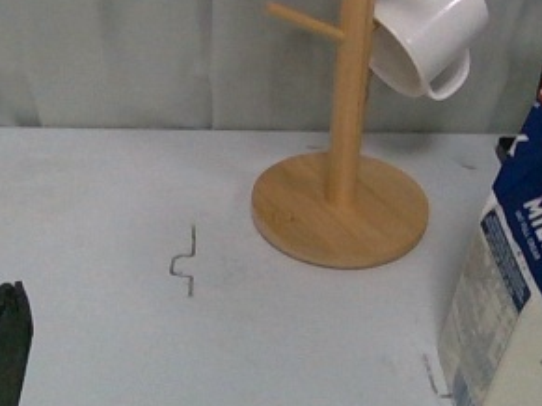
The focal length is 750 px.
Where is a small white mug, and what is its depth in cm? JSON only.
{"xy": [429, 12], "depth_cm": 45.4}
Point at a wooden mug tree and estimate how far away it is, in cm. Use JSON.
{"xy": [338, 207], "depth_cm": 51.5}
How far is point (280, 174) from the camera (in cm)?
55.0
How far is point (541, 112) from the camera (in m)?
0.35
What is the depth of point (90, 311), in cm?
44.9
